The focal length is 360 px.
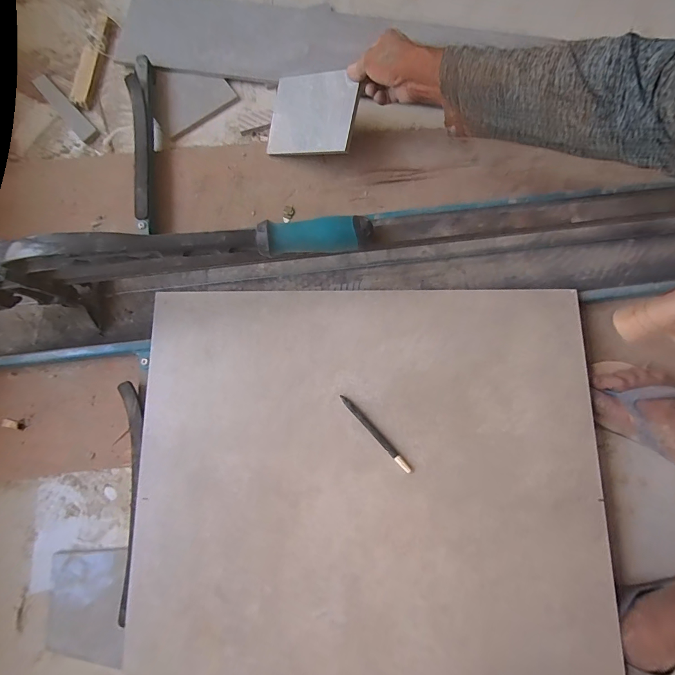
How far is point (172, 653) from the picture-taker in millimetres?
435

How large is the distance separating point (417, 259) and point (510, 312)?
0.151 m

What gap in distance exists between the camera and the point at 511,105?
379 mm

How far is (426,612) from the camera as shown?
1.444ft

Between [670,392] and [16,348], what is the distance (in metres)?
0.903

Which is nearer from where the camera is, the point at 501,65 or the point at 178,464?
the point at 501,65

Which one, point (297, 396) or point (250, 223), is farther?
point (250, 223)

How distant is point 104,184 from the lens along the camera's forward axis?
0.605 meters

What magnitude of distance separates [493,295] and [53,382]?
2.155 feet

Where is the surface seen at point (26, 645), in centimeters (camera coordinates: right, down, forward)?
(-41.7, 41.2, 48.8)

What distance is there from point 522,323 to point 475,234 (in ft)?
0.514

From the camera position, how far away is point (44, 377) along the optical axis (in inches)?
21.45

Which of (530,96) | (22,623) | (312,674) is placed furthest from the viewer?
(22,623)

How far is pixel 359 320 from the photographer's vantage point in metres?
0.514

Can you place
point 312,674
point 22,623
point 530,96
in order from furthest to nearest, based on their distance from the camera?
point 22,623 > point 312,674 > point 530,96

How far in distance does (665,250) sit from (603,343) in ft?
0.527

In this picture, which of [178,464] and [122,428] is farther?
[122,428]

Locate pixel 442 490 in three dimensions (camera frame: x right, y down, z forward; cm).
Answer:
(13.5, 19.7, 46.9)

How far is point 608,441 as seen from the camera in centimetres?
52.9

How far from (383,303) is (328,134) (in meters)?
0.269

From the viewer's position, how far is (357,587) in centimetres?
45.2

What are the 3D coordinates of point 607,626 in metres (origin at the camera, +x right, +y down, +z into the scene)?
(0.323, 0.345, 0.436)

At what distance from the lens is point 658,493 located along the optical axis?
525 millimetres
